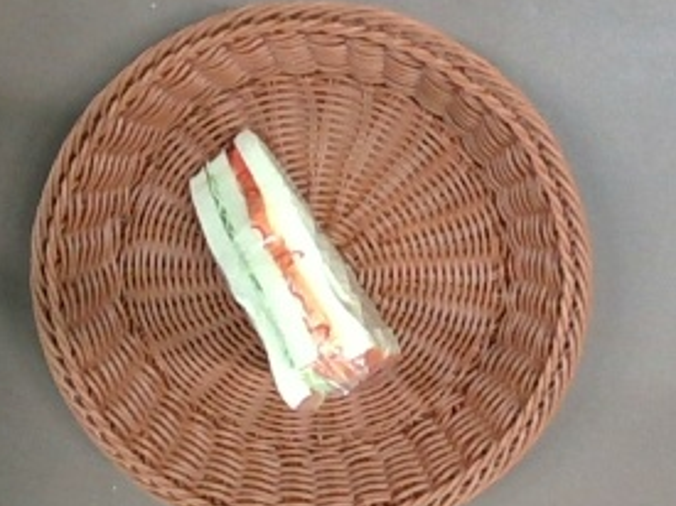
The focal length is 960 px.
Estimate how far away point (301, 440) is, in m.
0.560
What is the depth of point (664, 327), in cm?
55.6
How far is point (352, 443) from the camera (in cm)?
56.3
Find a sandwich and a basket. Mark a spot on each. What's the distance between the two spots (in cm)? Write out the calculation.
Sandwich: pixel (291, 278), depth ≈ 45.2 cm
Basket: pixel (487, 153), depth ≈ 51.4 cm
Gap in the image plane ≈ 12.2 cm
Depth gap = 51.4 - 45.2 = 6.2 cm
Total distance = √(gap in the image plane² + depth gap²) = √(12.2² + 6.2²) = 13.7 cm
